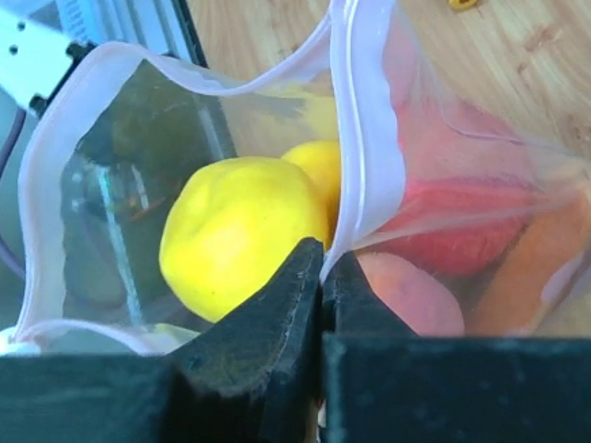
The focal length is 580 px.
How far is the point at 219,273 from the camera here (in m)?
0.208

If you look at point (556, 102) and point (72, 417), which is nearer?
point (72, 417)

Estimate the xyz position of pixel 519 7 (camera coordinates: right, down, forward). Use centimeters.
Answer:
(19.4, -18.5, 47.6)

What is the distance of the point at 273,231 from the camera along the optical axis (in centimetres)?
20.5

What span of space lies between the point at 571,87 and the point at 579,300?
170mm

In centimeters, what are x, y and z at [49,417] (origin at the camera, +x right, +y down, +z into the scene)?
(-1.4, 1.1, 3.5)

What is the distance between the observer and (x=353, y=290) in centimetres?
10.7

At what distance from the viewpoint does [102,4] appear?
647 mm

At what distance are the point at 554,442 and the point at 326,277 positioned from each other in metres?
0.088

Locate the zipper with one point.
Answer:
(364, 108)

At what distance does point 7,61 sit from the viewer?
418 mm

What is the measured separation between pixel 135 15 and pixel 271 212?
1.635ft

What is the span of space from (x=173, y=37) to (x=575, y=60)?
0.386m

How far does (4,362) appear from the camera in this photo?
0.119 feet

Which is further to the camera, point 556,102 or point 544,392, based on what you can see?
point 556,102

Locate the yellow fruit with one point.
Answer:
(234, 228)

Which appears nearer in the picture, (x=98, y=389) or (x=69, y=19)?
(x=98, y=389)

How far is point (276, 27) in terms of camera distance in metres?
0.561

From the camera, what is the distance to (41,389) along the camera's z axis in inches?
1.41
